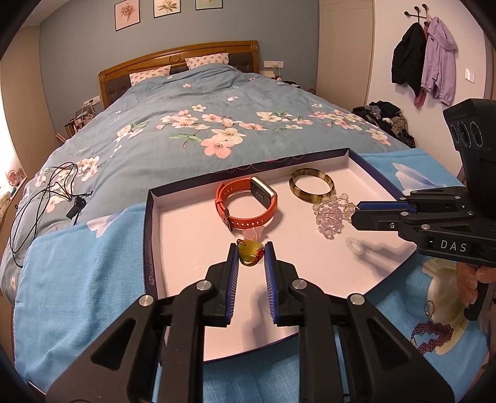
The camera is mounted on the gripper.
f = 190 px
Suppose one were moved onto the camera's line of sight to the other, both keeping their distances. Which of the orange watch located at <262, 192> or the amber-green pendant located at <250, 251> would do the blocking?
the amber-green pendant

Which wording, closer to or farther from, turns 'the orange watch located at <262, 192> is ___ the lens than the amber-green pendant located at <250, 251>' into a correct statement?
farther from

